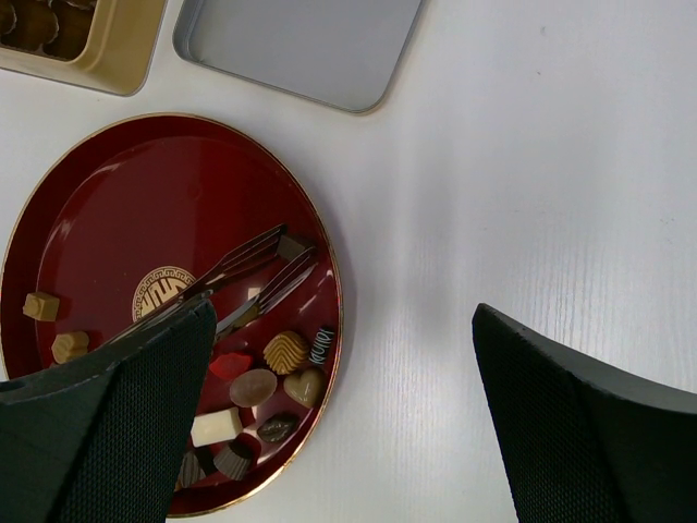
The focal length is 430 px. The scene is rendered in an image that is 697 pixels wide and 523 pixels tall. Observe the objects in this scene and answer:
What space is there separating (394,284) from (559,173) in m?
0.13

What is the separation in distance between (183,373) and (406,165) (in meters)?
0.22

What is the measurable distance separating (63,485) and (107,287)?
0.33 meters

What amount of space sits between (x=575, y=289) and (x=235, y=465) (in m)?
0.26

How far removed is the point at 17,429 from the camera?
0.06m

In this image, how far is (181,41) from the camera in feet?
1.14

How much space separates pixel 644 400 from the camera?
2.71 inches

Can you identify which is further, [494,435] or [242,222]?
[242,222]

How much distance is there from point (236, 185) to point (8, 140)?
0.807 ft

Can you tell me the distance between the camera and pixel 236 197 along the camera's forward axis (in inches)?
12.94

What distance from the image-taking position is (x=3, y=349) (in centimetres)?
35.2

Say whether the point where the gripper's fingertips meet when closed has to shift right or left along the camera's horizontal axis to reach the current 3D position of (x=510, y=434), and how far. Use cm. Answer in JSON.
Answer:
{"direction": "right", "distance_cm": 4.6}

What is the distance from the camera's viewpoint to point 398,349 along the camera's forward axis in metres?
0.30

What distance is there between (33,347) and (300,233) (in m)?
0.26

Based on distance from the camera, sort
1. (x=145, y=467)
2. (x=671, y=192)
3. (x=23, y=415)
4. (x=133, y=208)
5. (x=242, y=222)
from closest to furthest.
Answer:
(x=23, y=415) → (x=145, y=467) → (x=671, y=192) → (x=242, y=222) → (x=133, y=208)

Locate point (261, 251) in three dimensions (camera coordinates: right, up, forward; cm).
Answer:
(-6.6, 0.7, 31.9)

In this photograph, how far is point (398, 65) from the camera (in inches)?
11.98

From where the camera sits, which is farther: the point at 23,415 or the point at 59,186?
the point at 59,186

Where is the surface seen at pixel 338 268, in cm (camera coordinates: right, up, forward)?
(-0.8, -0.5, 28.7)

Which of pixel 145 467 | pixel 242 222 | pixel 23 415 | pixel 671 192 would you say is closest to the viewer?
pixel 23 415

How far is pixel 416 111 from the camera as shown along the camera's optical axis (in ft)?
0.99

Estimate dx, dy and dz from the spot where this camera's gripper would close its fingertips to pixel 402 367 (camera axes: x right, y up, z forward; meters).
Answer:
(0.039, -0.056, 0.148)

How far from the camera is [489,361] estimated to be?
0.436 ft

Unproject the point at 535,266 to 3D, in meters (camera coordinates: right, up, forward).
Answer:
(0.121, -0.004, 0.279)

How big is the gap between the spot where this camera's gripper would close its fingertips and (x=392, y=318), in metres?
0.16

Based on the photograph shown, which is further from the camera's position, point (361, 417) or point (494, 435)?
point (361, 417)

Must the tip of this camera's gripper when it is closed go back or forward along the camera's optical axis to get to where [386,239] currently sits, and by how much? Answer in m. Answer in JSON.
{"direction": "forward", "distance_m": 0.154}
